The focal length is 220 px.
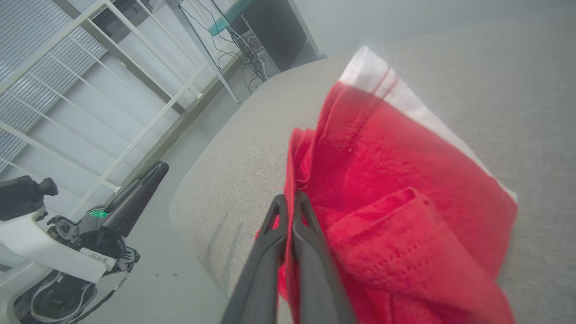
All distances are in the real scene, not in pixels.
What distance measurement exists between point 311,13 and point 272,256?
2.933 ft

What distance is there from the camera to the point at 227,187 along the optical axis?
419mm

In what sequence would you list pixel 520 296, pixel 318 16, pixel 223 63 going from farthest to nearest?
pixel 223 63
pixel 318 16
pixel 520 296

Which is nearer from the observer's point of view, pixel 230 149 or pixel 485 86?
pixel 485 86

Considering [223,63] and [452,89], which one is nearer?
[452,89]

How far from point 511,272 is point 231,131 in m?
0.57

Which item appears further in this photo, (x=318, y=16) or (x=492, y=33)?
(x=318, y=16)

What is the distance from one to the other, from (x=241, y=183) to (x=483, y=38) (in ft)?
1.29

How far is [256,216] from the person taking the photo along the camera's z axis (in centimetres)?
32.2

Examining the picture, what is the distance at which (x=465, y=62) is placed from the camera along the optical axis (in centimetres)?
25.2

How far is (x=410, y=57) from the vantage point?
0.32 m

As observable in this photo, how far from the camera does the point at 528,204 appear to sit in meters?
0.14

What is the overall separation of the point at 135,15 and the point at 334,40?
1.69 meters

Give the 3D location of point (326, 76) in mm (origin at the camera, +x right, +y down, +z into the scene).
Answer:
(79, -211, 445)

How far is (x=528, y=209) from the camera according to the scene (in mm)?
144

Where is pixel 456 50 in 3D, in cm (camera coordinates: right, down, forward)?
(21.6, -16.7, 27.5)

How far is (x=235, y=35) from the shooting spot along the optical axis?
1.16m

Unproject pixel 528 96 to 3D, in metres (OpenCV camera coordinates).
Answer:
(0.213, -0.074, 0.185)

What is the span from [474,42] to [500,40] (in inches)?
1.13

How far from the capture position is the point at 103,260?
21.8cm

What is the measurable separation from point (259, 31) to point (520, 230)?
4.732 ft

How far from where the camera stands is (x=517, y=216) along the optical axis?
0.14m

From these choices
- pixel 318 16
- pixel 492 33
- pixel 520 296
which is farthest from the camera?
pixel 318 16
